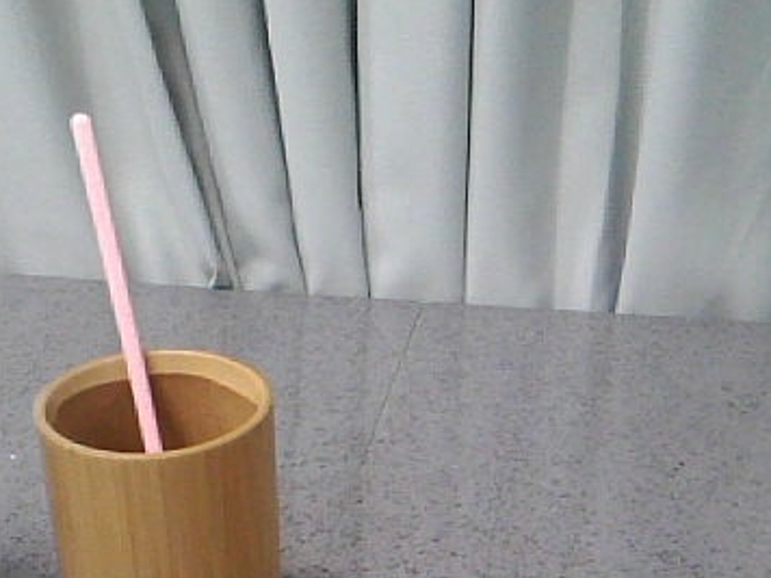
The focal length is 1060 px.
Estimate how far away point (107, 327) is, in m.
0.750
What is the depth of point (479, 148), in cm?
72.2
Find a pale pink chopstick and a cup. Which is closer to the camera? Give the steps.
Pale pink chopstick: at (81, 124), depth ≈ 38.9 cm
Cup: at (167, 535), depth ≈ 34.9 cm
Comparison: 34.9 < 38.9
Closer: cup
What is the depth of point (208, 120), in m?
0.745
